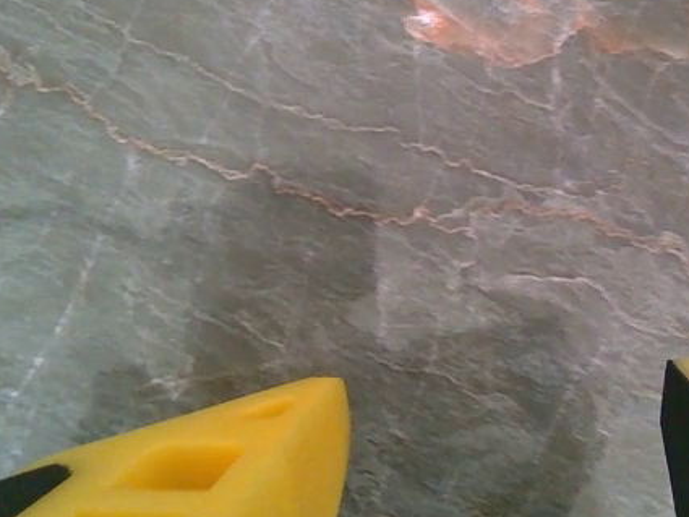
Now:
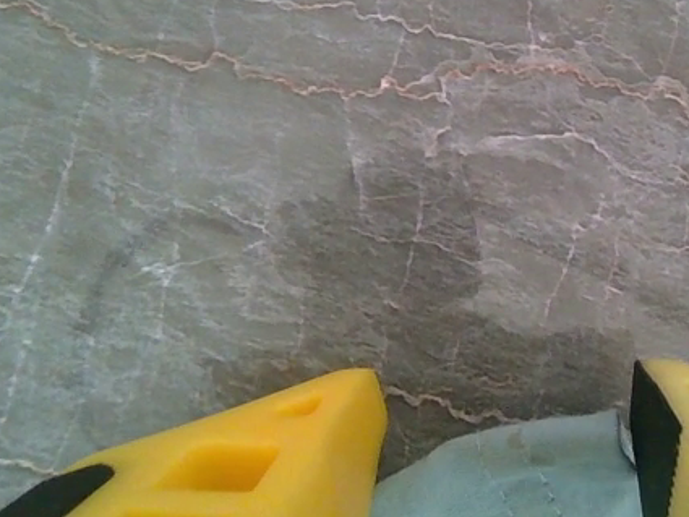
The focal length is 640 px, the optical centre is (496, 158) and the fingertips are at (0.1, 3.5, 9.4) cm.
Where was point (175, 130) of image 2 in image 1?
[206, 239]
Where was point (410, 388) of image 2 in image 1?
out of view
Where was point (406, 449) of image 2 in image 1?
out of view
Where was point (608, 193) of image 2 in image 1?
[609, 338]
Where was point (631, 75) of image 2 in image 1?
[641, 228]
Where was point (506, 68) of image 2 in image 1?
[532, 210]
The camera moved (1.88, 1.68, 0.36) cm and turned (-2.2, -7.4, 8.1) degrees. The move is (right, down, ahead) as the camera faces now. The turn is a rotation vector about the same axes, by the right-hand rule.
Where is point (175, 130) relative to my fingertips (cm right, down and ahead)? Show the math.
In image 1: (206, 239)
Lens distortion: small
Corrected for the turn = (206, 239) rotated by (2.2, 7.4, -8.1) degrees = (313, 243)
Disparity in x = 313 − 175 = 138 px
Pixels from centre = 313 − 496 = -183 px
Depth = (focal length × move right − pixels from centre × move ahead) ÷ disparity = (640 × 1.88 − (-183) × 0.36) ÷ 138 = (1203.2 − (-65.88)) ÷ 138 = 1269.08 ÷ 138 = 9.2 cm
Right of the camera = (x − centre x) × depth ÷ focal length = (175 − 496) × 9.2 ÷ 640 = -4.6 cm
Down from the camera = (y − centre y) × depth ÷ focal length = (130 − 158) × 9.2 ÷ 640 = -0.4 cm
Offset = (right, down, depth) − fingertips = (-4.6, -0.4, 9.2) − (0.1, 3.5, 9.4) = (-4.7, -3.9, -0.2) cm
Would closing now pinch that exact spot? no
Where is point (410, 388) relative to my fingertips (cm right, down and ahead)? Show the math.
In image 1: out of view, so can't triangulate
Depth ≈ 9.4 cm
Right of the camera = (x − centre x) × depth ÷ focal length = (410 − 496) × 9.4 ÷ 640 = -1.3 cm
Down from the camera = (y − centre y) × depth ÷ focal length = (388 − 158) × 9.4 ÷ 640 = 3.4 cm
Offset = (right, down, depth) − fingertips = (-1.3, 3.4, 9.4) − (0.1, 3.5, 9.4) = (-1.4, -0.1, 0.0) cm
Would closing now pinch that exact spot? yes
